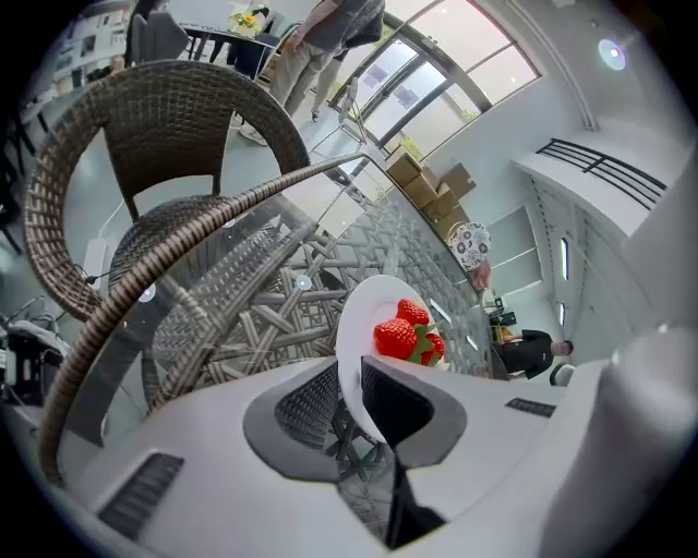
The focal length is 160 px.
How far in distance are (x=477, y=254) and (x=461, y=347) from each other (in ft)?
4.025

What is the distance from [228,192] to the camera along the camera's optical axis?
748 millimetres

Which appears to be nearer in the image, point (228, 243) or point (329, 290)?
point (228, 243)

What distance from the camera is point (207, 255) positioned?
0.086 meters

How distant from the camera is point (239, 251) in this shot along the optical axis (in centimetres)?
10.4

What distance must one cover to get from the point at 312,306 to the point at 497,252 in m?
4.923

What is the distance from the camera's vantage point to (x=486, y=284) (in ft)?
12.101

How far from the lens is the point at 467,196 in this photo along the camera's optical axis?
2.773 metres

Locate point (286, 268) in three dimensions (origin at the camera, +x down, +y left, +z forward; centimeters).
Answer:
(-0.6, 5.1, 12.6)

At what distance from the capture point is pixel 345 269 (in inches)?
6.49

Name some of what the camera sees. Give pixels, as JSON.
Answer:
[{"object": "plate", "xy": [371, 310]}, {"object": "strawberries", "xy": [406, 334]}]

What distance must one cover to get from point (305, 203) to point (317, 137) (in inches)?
81.65

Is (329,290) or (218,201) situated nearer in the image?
(329,290)

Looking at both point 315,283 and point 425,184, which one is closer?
point 315,283

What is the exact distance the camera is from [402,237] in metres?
0.281

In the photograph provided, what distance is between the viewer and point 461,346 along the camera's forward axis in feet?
0.845

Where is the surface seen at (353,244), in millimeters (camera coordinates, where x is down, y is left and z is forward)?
(-37, -4, 189)

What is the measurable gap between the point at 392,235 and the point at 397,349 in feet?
0.587
